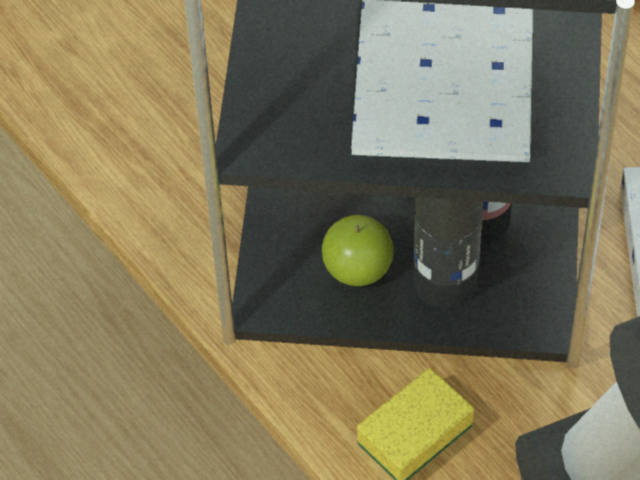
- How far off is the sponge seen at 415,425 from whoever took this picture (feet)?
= 6.4
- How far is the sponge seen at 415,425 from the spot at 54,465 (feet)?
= 2.8
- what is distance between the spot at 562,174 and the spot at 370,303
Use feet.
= 1.0
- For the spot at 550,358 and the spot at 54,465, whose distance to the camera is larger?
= spot at 54,465
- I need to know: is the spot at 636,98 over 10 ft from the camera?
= No
